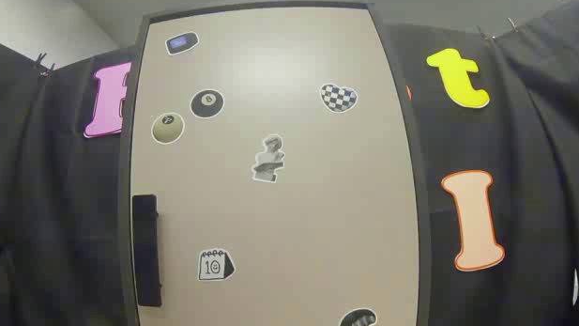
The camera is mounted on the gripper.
Of the spot at pixel <442, 271> and the spot at pixel <222, 66>, which one is farther from the camera?
the spot at pixel <442, 271>
How far apart are the spot at pixel <442, 271> and the spot at pixel <437, 287> in real space, point to point? Roughly is fine.
0.06 meters
nearer the camera? the spot at pixel <437, 287> or the spot at pixel <381, 120>
the spot at pixel <381, 120>
For this image, determine the depth of the spot at pixel <218, 302>. Roughly is fine.
0.31 meters
Is the spot at pixel <511, 240> further back in the scene than the spot at pixel <181, 81>? Yes or no?
yes
Report the point-to-point distance between the spot at pixel <181, 81> and the spot at pixel <222, 66>. Roughly is fine.
0.06 meters
